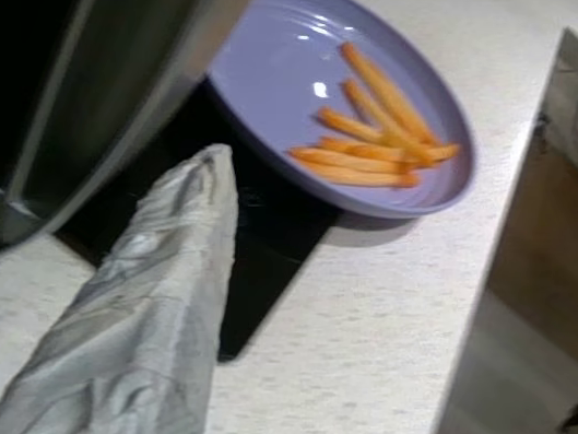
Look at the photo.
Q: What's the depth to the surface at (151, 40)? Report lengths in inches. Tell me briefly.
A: The distance from the camera to the surface at (151, 40) is 7.9 inches.
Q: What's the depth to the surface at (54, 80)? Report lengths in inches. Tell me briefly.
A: The distance from the camera to the surface at (54, 80) is 8.5 inches.
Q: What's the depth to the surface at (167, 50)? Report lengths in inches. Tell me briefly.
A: The distance from the camera to the surface at (167, 50) is 7.9 inches.
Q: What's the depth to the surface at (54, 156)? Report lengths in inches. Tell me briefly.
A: The distance from the camera to the surface at (54, 156) is 9.4 inches.
